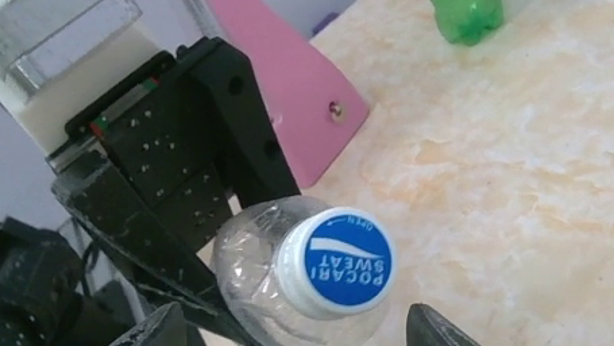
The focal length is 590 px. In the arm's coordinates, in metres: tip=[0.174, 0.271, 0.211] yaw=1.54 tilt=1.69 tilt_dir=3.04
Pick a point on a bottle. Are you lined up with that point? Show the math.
Bottle: pixel (302, 250)
Spot straight below the gripper: below the picture
Error right in the picture ~ 0.007 m
Error up in the picture ~ 0.014 m
Picture right, in the arm's axes = (cos(yaw), sin(yaw)) = (cos(1.54), sin(1.54)) = (0.031, 1.000)
Picture up, in the arm's axes = (-sin(yaw), cos(yaw)) = (-1.000, 0.031)
Move = error right * picture right + error up * picture up = 0.007 * (0.031, 1.000) + 0.014 * (-1.000, 0.031) = (-0.014, 0.007) m
New position = tip + move = (0.174, 0.271) + (-0.014, 0.007) = (0.160, 0.278) m
Length of the move = sqrt((-0.014)**2 + 0.007**2) = 0.016 m
Lined up (within 0.02 m)? 0.016 < 0.02, so yes
